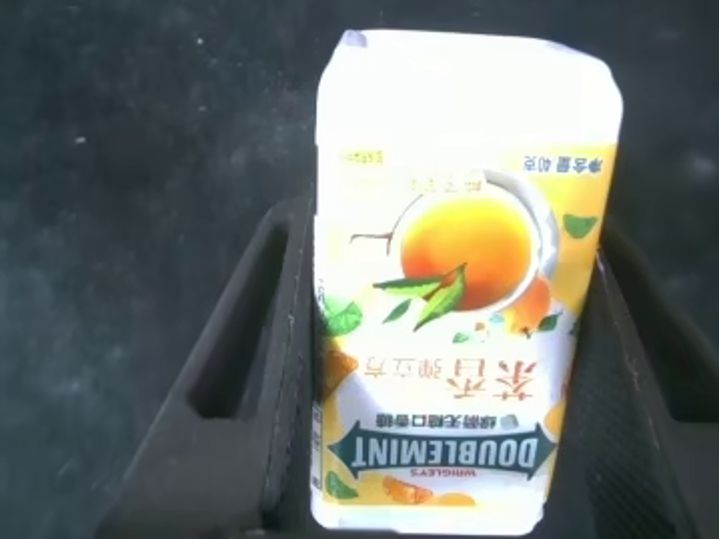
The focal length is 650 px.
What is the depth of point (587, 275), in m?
0.094
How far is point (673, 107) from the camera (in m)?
0.128
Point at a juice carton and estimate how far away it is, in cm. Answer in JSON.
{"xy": [467, 121], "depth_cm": 8.5}
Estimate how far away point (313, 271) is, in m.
0.101
